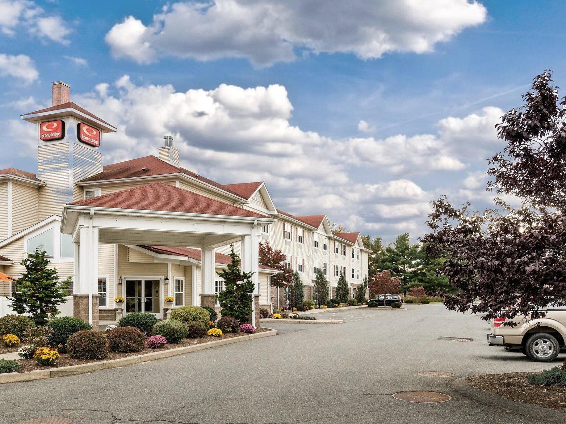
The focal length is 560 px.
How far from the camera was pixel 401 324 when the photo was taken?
98.5ft

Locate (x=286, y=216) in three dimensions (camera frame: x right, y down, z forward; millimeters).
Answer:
(279, 427, 48318)

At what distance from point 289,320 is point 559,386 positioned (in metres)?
23.7

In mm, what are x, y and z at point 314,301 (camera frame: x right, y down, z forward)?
(3032, 8775, 54319)

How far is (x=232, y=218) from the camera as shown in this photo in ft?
69.9

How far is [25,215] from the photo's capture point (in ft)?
113

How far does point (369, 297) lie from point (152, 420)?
71982 mm

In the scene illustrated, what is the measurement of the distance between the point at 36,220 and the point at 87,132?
647 centimetres

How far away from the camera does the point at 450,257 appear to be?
902 centimetres

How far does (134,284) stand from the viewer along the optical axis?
29.3 m

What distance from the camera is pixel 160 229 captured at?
1987cm

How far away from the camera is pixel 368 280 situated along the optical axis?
78279 mm

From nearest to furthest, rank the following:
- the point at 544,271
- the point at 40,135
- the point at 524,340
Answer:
the point at 544,271 → the point at 524,340 → the point at 40,135

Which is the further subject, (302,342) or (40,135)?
(40,135)

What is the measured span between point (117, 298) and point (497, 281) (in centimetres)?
2341

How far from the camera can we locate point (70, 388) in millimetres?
10601

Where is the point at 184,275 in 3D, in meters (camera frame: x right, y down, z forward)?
(-5.51, 3.52, 31.06)

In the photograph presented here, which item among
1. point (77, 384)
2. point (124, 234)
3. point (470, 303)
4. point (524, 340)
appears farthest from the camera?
point (124, 234)

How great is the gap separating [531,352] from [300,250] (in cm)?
3925

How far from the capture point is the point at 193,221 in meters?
20.5

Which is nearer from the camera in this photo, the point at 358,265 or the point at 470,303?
the point at 470,303

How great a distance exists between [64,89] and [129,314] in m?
24.8
